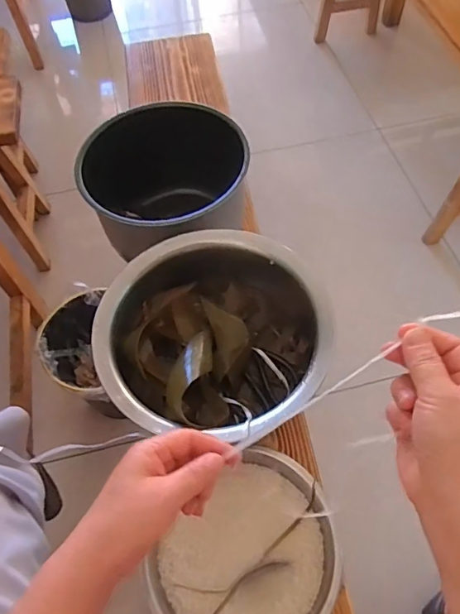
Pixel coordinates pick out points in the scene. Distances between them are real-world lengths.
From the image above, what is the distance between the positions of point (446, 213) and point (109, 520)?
1.112 meters

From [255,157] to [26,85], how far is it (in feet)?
2.691

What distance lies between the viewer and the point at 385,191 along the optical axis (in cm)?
135.9

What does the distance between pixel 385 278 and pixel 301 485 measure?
2.806 feet

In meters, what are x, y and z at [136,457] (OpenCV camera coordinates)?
(-0.068, 0.109, 0.345)

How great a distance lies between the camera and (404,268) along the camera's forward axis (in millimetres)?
1229

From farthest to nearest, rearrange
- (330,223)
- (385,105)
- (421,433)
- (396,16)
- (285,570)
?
(385,105) → (396,16) → (330,223) → (285,570) → (421,433)

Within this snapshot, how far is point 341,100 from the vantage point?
1.911 m

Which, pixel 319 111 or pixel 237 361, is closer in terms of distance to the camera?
pixel 237 361

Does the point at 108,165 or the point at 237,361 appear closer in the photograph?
the point at 237,361

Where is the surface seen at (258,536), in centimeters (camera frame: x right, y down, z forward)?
(3.0, 24.1, 49.8)

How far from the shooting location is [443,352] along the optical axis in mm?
333

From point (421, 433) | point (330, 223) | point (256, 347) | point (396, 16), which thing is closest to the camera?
point (421, 433)

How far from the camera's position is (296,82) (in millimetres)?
1930

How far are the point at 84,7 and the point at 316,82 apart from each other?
92.5 centimetres

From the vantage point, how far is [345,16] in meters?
1.616

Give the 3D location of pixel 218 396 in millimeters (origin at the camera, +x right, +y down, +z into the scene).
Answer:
(-13, 101, 535)

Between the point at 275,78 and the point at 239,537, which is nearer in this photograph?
the point at 239,537

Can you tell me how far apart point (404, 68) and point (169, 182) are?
4.650 ft

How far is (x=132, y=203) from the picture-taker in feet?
2.352

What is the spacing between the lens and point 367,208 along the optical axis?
4.413 ft

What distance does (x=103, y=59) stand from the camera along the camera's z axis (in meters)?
1.775

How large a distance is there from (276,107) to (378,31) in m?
0.428
